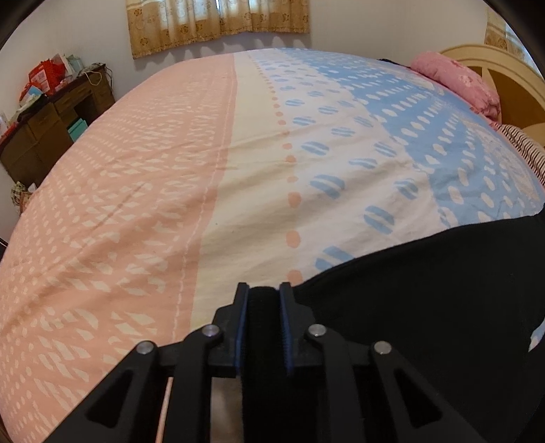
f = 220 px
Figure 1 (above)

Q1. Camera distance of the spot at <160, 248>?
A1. 140 mm.

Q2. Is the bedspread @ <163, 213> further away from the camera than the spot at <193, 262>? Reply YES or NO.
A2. YES.

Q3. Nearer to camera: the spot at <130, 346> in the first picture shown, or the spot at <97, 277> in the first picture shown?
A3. The spot at <130, 346> in the first picture shown.

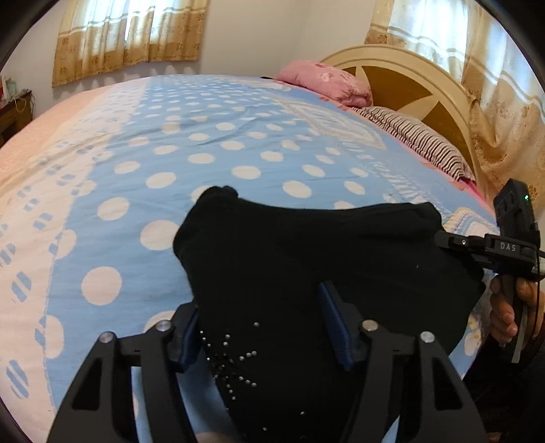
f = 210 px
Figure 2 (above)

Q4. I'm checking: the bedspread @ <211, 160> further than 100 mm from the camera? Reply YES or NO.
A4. YES.

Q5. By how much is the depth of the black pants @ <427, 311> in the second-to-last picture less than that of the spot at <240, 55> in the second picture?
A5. 1442 mm.

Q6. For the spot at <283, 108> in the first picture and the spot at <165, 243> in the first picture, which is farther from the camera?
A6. The spot at <283, 108> in the first picture.

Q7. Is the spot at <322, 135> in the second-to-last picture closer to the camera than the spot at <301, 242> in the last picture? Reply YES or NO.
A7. NO.

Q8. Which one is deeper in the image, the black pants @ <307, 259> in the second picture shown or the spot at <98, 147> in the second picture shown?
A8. The spot at <98, 147> in the second picture shown.

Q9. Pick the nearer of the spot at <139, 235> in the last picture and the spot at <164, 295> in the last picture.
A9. The spot at <164, 295> in the last picture.

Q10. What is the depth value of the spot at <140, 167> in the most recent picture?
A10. 190 mm.

